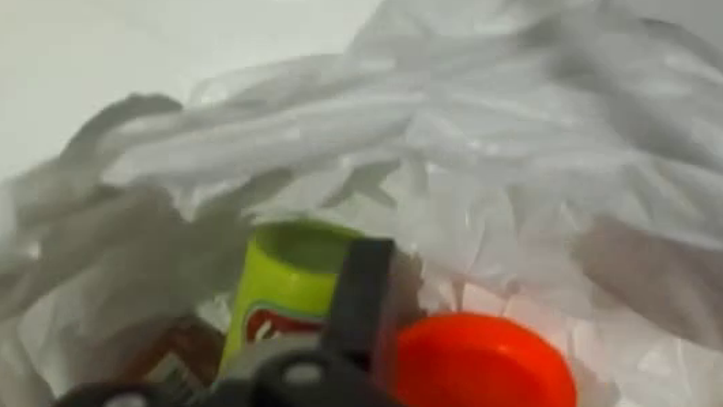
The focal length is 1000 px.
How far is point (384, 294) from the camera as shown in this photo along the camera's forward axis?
138 millimetres

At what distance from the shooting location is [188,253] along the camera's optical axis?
0.279m

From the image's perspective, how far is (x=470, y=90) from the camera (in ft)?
0.697

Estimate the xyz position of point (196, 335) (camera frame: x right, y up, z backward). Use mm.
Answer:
(-45, -37, -292)

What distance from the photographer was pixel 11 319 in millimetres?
267

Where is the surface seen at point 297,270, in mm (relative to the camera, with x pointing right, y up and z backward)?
(-15, -16, -240)

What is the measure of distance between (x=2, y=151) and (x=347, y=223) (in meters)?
0.120

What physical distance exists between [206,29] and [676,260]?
0.444ft

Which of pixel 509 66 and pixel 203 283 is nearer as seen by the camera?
pixel 509 66

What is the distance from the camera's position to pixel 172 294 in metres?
0.289

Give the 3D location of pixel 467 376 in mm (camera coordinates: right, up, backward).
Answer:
(26, -42, -242)

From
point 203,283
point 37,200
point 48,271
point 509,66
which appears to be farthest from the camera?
point 203,283

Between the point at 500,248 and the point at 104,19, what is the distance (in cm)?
12.8

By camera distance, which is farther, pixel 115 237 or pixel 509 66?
pixel 115 237

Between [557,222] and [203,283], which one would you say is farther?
[203,283]

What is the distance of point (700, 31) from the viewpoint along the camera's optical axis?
0.724 ft

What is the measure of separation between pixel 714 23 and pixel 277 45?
111 millimetres

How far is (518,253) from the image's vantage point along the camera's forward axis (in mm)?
233

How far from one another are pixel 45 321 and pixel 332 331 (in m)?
0.175

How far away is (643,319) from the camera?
0.238 m

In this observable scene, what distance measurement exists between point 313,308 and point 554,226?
60 mm

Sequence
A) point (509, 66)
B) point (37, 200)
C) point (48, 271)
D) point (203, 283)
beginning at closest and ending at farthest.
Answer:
point (509, 66), point (37, 200), point (48, 271), point (203, 283)

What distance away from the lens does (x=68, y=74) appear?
0.292 meters
